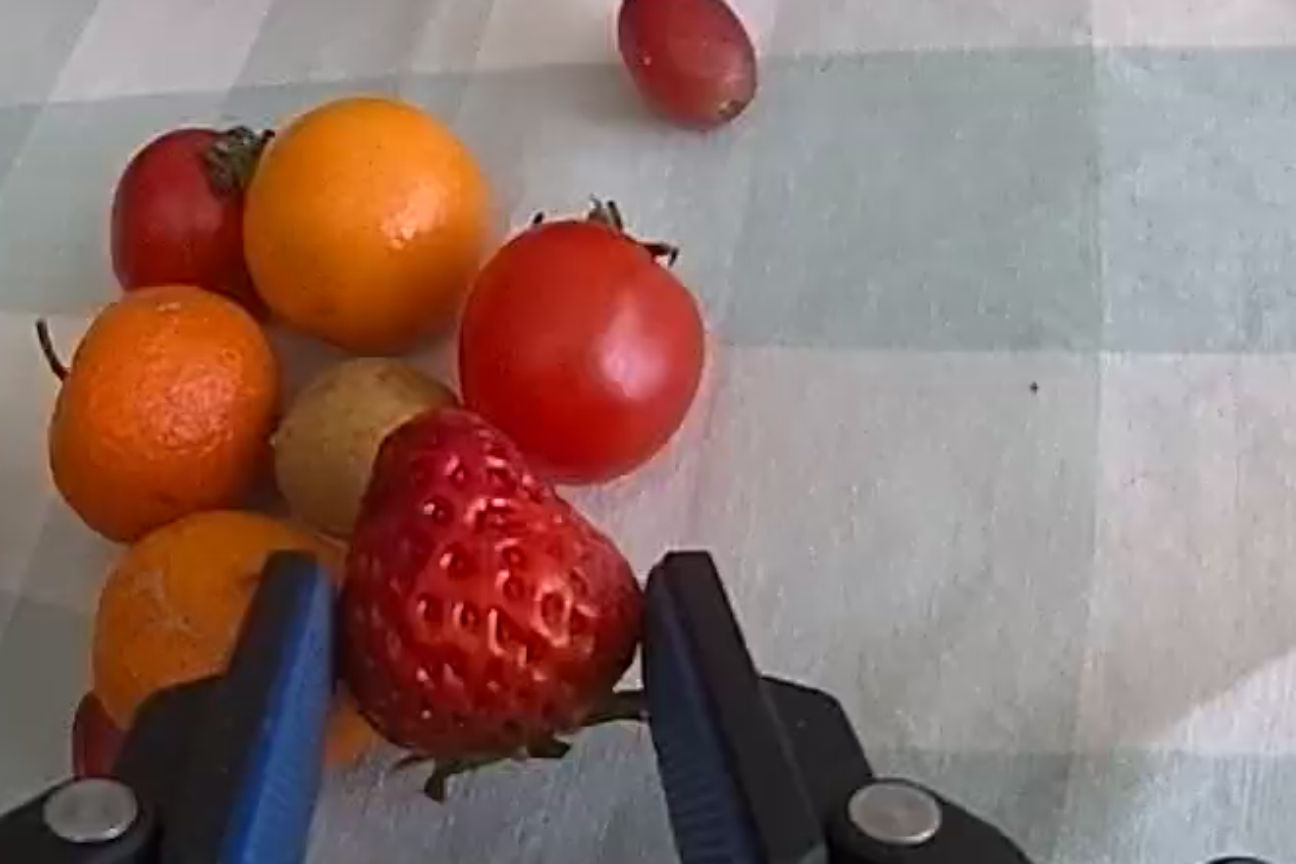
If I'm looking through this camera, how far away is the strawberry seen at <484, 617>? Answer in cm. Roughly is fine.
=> 11 cm
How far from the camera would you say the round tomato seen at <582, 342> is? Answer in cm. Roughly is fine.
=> 15 cm
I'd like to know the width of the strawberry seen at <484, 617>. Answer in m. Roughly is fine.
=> 0.03 m
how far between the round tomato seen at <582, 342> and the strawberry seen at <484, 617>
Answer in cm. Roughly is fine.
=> 4 cm
